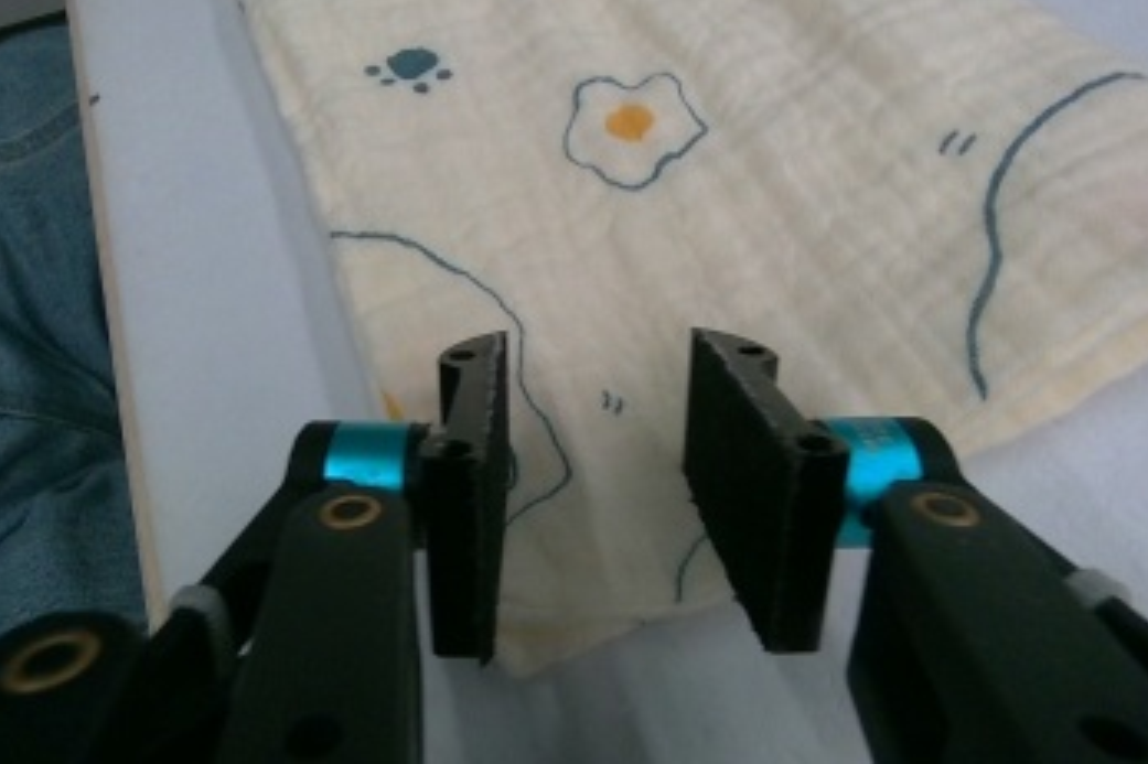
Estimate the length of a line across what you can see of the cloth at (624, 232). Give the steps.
Physical span: about 15.6 cm
Endpoints: (362, 331), (1105, 51)
Span in pixels = sqrt((1105 - 362)^2 + (331 - 51)^2) = 794 px
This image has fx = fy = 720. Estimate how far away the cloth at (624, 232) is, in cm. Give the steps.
Distance = focal length * physical span / span in pixels = 720 * 15.6 / 794 = 14.1 cm
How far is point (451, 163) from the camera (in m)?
0.15
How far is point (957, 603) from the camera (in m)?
0.05
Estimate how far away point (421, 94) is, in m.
0.16
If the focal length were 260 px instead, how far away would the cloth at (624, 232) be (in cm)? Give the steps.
Distance = focal length * physical span / span in pixels = 260 * 15.6 / 794 = 5.1 cm
